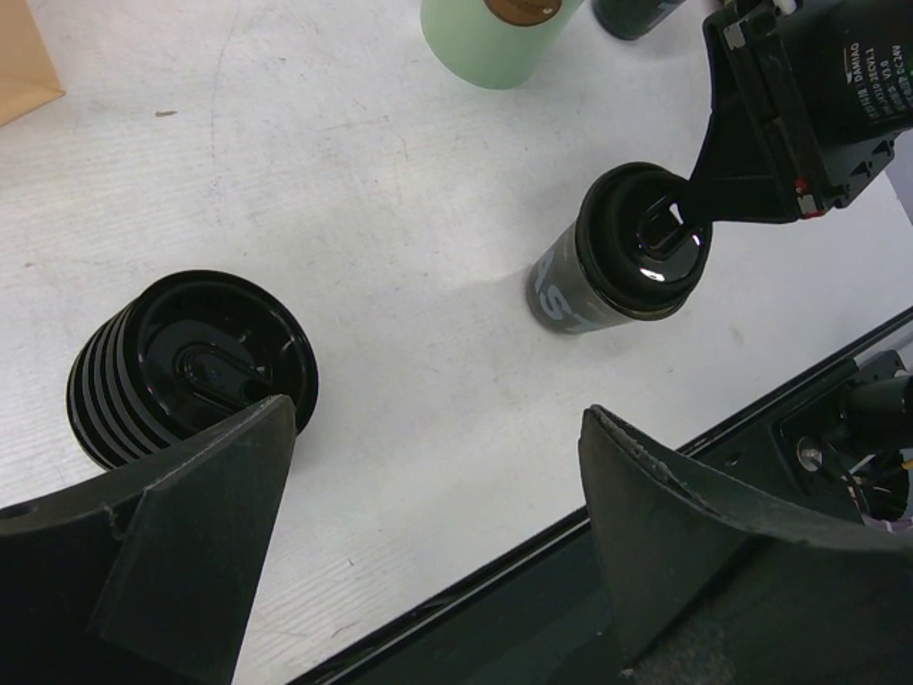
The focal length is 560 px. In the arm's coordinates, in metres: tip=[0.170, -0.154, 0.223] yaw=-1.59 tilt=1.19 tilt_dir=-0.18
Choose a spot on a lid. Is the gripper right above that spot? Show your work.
Lid: pixel (210, 346)
Going straight down, the gripper lands at: (316, 462)
Gap right in the picture ≈ -0.064 m
Gap up in the picture ≈ 0.044 m
Picture right, in the arm's axes = (cos(yaw), sin(yaw)) = (cos(-1.59), sin(-1.59)) = (-0.019, -1.000)
Picture up, in the arm's axes = (-sin(yaw), cos(yaw)) = (1.000, -0.019)
Move = gap right × picture right + gap up × picture up = -0.064 × (-0.019, -1.000) + 0.044 × (1.000, -0.019) = (0.045, 0.063) m
Target = tip + move = (0.170, -0.154) + (0.045, 0.063) = (0.215, -0.091) m
Distance to move = √(0.045² + 0.063²) = 0.077 m
Lined up (within 0.02 m)? 0.077 ≥ 0.02, so no
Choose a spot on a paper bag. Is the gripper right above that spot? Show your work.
Paper bag: pixel (30, 84)
Going straight down, the gripper lands at: (316, 462)
Gap right in the picture ≈ -0.178 m
Gap up in the picture ≈ 0.200 m
Picture right, in the arm's axes = (cos(yaw), sin(yaw)) = (cos(-1.59), sin(-1.59)) = (-0.019, -1.000)
Picture up, in the arm's axes = (-sin(yaw), cos(yaw)) = (1.000, -0.019)
Move = gap right × picture right + gap up × picture up = -0.178 × (-0.019, -1.000) + 0.200 × (1.000, -0.019) = (0.203, 0.174) m
Target = tip + move = (0.170, -0.154) + (0.203, 0.174) = (0.373, 0.020) m
Distance to move = √(0.203² + 0.174²) = 0.267 m
Lined up (within 0.02 m)? 0.267 ≥ 0.02, so no
